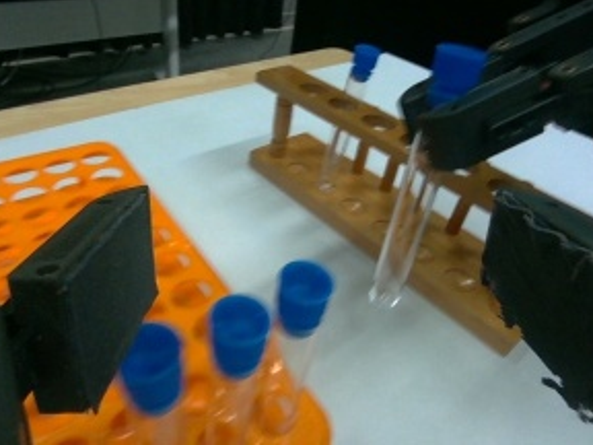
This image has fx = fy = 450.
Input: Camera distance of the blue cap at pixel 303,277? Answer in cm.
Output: about 13cm
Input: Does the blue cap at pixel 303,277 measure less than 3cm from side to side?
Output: yes
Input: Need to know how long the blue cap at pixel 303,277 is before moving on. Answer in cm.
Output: about 2cm
